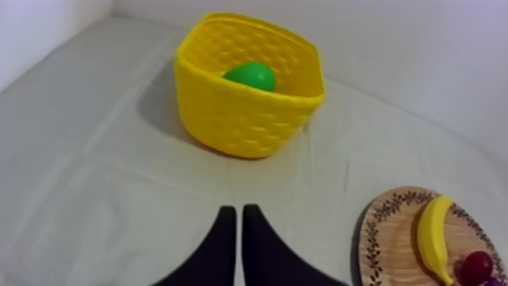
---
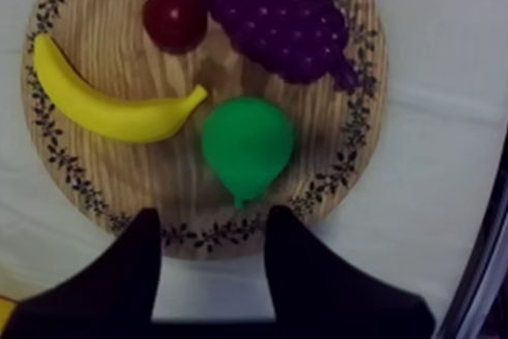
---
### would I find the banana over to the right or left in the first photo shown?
Right.

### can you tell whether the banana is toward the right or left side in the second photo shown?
Left.

